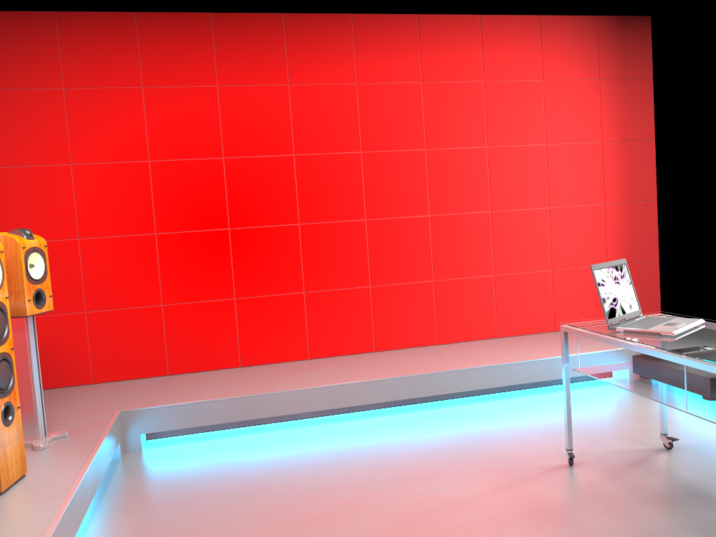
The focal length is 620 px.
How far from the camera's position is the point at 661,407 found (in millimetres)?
3083

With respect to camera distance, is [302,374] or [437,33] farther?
[437,33]

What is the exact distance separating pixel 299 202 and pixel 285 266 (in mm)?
478

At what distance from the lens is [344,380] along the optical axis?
154 inches

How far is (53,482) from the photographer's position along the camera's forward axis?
8.32ft

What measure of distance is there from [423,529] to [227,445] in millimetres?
1511

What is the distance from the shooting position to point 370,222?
4623 mm

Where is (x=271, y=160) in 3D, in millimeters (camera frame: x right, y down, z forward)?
(-618, -773, 4438)

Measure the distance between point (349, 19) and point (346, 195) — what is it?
127 cm

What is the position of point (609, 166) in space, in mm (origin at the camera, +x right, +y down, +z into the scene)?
(2041, -826, 5036)

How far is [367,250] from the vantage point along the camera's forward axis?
4.63m

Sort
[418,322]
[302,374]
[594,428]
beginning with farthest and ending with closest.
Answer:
[418,322] > [302,374] > [594,428]

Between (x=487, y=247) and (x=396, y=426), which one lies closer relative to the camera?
(x=396, y=426)

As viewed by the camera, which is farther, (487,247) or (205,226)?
(487,247)

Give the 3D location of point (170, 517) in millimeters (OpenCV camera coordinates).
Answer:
(-817, 1086, 2709)

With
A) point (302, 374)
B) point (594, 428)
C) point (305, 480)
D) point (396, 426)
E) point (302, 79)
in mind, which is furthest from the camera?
point (302, 79)

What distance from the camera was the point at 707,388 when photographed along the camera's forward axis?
228 cm

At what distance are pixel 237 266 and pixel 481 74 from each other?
2.35m

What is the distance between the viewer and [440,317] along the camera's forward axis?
479cm

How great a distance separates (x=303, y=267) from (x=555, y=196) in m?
2.10

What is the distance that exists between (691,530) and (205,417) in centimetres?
252

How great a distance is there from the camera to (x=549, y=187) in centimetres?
493

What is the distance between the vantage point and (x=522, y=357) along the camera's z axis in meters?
4.18
